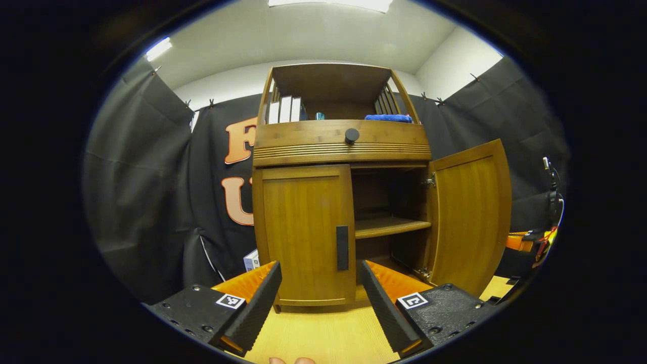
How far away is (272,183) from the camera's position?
424 millimetres

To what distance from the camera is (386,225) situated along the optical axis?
0.526m

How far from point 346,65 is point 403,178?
2.214 feet

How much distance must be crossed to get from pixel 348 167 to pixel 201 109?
1.386 m

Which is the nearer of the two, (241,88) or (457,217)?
(457,217)

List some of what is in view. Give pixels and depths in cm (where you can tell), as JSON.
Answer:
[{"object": "inner shelf", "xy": [391, 226], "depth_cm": 48.5}, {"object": "shoe cabinet", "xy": [341, 146], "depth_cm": 43.8}, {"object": "desk", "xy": [324, 336]}]

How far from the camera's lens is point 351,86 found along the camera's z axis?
2.438 ft

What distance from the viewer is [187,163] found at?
2.634ft

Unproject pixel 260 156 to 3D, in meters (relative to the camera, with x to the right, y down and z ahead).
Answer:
(-0.181, -0.086, 0.428)

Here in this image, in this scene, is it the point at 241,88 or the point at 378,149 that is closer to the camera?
the point at 378,149

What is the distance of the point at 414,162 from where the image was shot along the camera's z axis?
451mm

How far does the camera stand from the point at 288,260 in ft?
1.327

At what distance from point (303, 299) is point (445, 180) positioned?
0.608 meters

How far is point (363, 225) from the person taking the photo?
57.6 cm

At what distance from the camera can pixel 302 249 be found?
0.409 metres

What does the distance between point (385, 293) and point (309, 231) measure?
0.348m

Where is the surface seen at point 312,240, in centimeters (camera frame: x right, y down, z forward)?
(-3.0, 17.6, 41.2)

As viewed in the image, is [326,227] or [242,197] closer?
[326,227]
